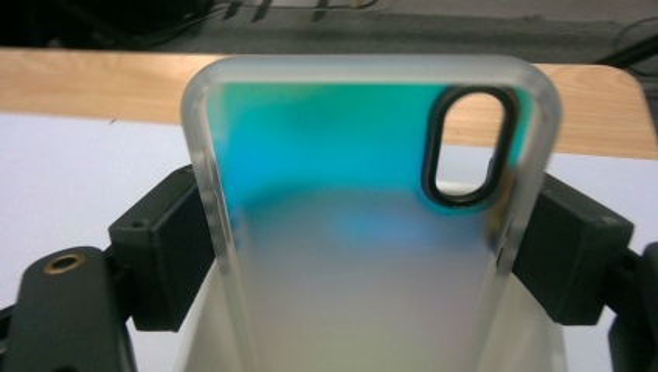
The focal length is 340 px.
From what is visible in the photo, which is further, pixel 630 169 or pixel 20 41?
pixel 20 41

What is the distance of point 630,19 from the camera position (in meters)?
1.149

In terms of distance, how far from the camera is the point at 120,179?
245 mm

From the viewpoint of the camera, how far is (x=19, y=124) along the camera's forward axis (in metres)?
0.287

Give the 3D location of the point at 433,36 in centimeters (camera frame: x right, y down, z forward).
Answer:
(38.5, -54.7, 122.8)

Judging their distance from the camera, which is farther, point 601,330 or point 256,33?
point 256,33

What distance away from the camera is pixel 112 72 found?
33.9cm

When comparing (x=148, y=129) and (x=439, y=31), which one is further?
(x=439, y=31)

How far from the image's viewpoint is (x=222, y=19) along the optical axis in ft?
4.691

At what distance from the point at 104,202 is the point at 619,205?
0.332 metres

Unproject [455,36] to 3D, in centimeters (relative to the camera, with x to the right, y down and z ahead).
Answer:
(46.0, -54.1, 121.4)

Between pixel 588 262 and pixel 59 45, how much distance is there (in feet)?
5.405

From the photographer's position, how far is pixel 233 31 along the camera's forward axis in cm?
138.4

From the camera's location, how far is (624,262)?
0.067 meters

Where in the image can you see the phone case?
(365, 216)

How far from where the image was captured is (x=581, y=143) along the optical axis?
24.1 cm

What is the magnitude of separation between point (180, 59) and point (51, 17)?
49.32 inches

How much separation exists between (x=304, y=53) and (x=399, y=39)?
1.163ft
